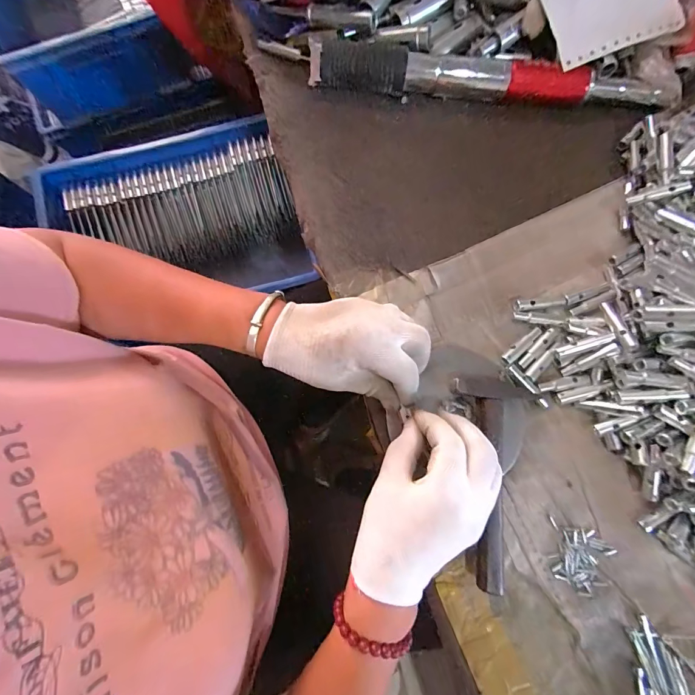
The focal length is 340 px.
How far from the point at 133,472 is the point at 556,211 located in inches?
17.68

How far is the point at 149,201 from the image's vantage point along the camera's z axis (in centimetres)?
58.0

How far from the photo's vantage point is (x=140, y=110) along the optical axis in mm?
717

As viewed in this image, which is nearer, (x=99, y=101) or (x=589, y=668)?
(x=589, y=668)

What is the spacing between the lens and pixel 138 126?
2.476 feet

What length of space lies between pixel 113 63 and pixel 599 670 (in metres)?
1.060

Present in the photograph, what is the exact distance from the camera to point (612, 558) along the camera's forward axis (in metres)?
0.303

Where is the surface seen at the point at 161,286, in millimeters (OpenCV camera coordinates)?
(-163, -54, 302)

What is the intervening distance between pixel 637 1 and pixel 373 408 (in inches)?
19.03

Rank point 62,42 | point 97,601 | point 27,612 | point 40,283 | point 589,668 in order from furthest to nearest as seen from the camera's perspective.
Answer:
point 62,42, point 589,668, point 40,283, point 97,601, point 27,612

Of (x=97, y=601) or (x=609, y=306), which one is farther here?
(x=609, y=306)

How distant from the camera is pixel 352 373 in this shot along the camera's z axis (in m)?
0.276

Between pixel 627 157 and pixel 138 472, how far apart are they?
0.559 meters

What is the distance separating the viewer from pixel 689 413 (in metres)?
0.288

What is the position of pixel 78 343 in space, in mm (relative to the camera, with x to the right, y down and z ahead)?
(-204, -3, 261)

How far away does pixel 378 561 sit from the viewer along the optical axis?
24.1cm

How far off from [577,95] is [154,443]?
531 millimetres

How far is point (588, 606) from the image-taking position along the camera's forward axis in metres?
0.297

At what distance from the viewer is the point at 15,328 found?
21.6 cm

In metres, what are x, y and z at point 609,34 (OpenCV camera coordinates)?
(0.267, -0.319, 0.349)

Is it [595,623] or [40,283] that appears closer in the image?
[40,283]

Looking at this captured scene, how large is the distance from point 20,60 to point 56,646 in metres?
0.896

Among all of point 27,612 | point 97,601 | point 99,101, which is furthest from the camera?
point 99,101
